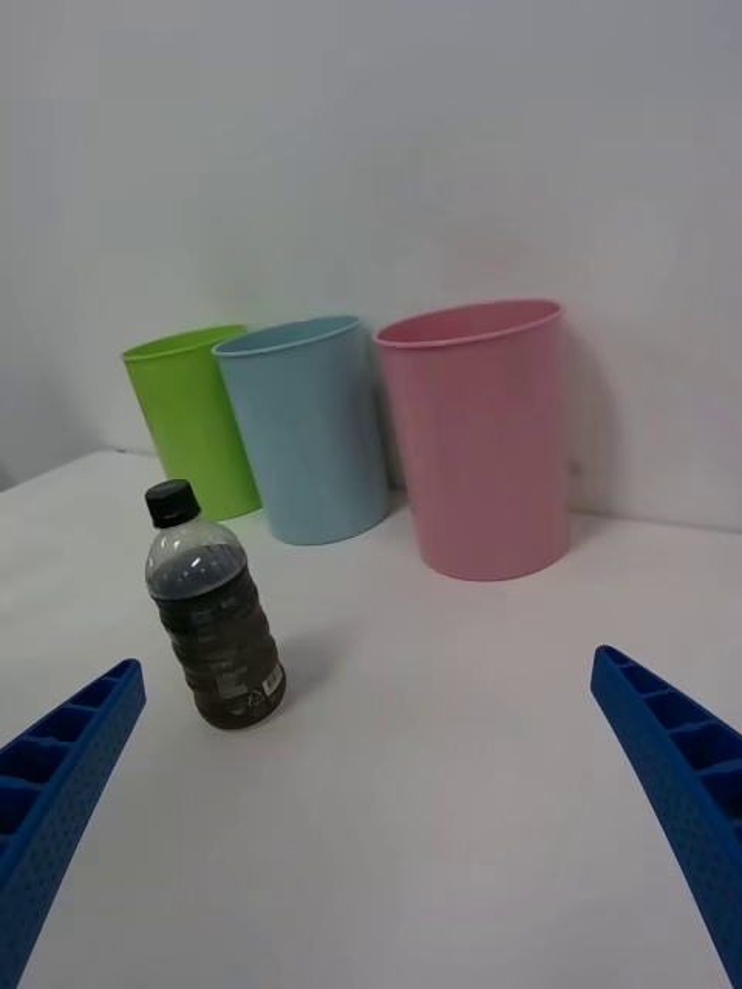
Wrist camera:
Judging by true size rather than image size, which is smaller: the pink bin located at (475, 442) or the bottle located at (215, 620)?
The bottle
In the camera view, which way is the pink bin located at (475, 442) from the bottle located at (215, 620): left or right?
Right
Answer down or up: on screen, which way is the bottle located at (215, 620) from the pink bin located at (475, 442)?
Down
